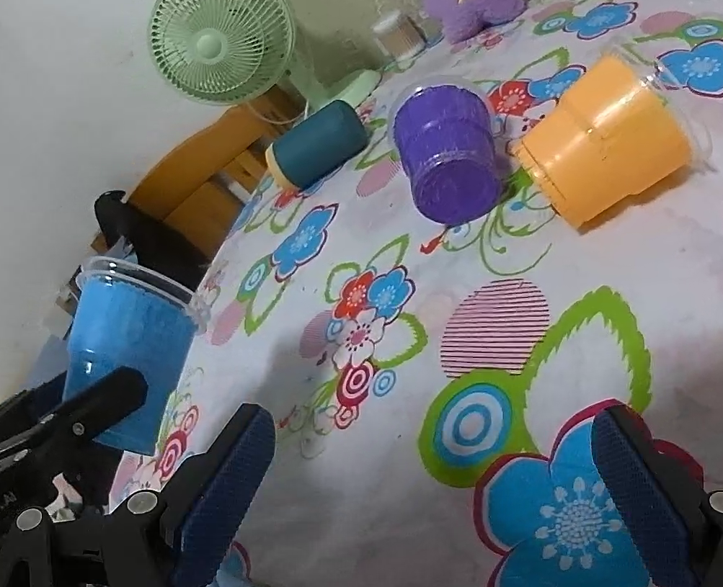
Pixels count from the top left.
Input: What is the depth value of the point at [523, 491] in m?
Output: From the look of it, the point at [523, 491] is 0.148 meters from the camera.
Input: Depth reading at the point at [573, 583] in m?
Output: The distance from the camera to the point at [573, 583] comes out to 0.113 meters.
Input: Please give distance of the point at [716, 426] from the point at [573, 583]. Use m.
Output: Measured in 3D, the distance from the point at [716, 426] to the point at [573, 583] is 0.073 meters.
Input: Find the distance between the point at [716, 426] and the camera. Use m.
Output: From the viewpoint of this photo, the point at [716, 426] is 0.110 meters away.
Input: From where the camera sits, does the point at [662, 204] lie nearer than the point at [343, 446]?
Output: yep
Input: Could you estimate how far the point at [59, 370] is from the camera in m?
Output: In this image, the depth of the point at [59, 370] is roughly 1.159 meters.
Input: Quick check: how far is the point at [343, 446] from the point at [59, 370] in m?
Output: A string stretched from the point at [343, 446] to the point at [59, 370] would measure 1.350 meters.
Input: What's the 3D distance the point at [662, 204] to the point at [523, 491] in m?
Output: The straight-line distance between the point at [662, 204] and the point at [523, 491] is 0.150 meters.
